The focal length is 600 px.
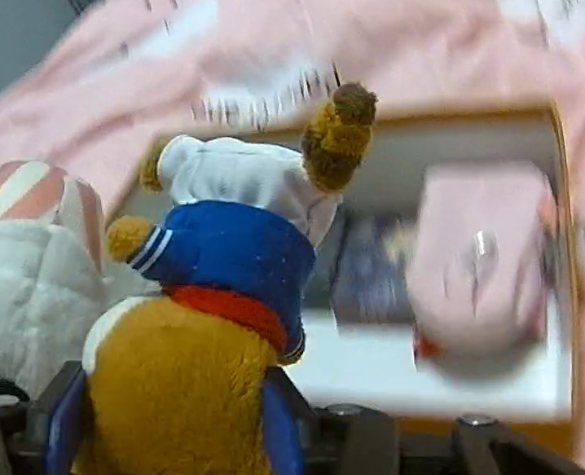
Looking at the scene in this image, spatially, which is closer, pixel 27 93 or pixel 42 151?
pixel 42 151

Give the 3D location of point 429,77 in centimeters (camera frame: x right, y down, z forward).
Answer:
(12.2, -13.6, 50.8)

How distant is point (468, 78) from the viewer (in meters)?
0.486

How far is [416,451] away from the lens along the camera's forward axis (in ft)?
0.297

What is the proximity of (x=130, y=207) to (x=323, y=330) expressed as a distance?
0.166 meters

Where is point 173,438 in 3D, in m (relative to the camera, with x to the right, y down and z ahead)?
(-0.024, 0.043, 0.124)

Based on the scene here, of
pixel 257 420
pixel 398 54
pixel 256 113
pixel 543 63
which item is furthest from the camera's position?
pixel 256 113

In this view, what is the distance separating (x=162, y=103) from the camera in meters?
0.642

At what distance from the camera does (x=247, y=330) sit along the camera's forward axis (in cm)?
14.2

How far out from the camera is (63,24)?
2.143 meters

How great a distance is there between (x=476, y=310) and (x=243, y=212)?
0.232 metres

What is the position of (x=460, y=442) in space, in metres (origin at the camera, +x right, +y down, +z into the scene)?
(0.027, 0.031, 0.088)

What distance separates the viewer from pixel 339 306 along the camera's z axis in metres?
0.428

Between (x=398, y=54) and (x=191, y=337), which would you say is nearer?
(x=191, y=337)

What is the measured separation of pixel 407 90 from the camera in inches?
20.50

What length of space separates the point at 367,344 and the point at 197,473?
0.308 m

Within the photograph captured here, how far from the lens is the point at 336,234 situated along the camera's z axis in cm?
45.8

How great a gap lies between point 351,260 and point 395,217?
0.163 feet

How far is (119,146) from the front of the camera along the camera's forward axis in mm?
599

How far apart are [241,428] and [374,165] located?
33.0 centimetres

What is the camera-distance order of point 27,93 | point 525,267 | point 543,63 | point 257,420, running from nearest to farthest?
point 257,420, point 525,267, point 543,63, point 27,93

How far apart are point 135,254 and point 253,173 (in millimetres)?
38
